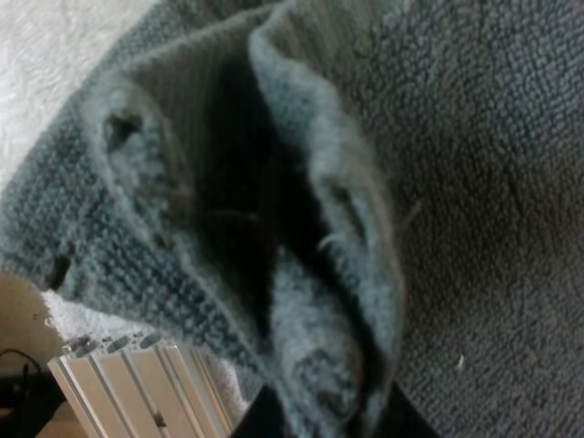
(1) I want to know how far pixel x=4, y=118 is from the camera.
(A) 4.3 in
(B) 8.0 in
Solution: (B) 8.0 in
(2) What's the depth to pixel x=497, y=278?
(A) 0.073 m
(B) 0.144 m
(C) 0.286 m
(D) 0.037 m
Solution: (B) 0.144 m
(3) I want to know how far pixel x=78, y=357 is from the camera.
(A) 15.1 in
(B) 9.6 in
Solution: (B) 9.6 in
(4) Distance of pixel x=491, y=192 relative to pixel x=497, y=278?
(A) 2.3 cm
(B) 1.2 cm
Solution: (A) 2.3 cm
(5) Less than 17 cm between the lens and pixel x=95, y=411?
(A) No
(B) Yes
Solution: (A) No
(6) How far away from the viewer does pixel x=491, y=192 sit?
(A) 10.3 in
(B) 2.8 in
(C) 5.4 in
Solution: (C) 5.4 in
